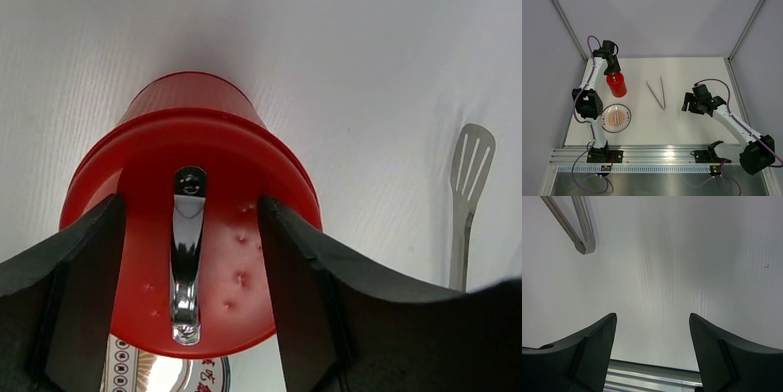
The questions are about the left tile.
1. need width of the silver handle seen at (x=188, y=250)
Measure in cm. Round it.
1 cm
